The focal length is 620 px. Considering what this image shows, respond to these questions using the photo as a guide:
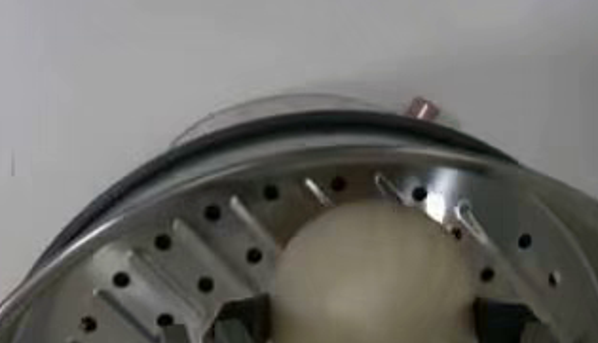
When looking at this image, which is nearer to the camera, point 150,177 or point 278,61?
point 150,177

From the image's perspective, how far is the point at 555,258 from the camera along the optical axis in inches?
10.86

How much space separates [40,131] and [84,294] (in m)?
0.161

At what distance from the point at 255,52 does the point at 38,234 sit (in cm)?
17.5

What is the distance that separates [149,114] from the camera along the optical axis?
0.387 metres

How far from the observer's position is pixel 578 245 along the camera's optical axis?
0.273 m

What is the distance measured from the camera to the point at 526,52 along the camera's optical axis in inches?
15.82

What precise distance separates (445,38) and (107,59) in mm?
210

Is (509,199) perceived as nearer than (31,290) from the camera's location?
No

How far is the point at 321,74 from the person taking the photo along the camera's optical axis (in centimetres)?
39.3

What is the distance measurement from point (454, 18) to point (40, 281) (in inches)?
11.51

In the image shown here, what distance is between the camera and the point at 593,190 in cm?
42.6

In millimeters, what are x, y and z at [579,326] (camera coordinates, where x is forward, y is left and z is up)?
(286, -134, -74)

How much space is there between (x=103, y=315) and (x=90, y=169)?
0.151 metres

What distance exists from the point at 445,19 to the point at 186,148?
0.244 metres

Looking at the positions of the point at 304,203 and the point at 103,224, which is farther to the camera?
the point at 304,203

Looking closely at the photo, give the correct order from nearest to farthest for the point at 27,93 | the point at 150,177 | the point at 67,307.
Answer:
the point at 150,177
the point at 67,307
the point at 27,93

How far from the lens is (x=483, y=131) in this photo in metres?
0.408

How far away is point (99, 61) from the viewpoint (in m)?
0.378

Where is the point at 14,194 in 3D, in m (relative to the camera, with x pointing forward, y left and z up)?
(0.389, 0.172, -0.014)

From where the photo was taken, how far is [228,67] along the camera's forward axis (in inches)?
15.21

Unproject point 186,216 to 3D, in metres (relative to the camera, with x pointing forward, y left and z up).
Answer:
(0.254, 0.044, -0.018)

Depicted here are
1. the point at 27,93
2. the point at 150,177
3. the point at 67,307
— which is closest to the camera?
the point at 150,177
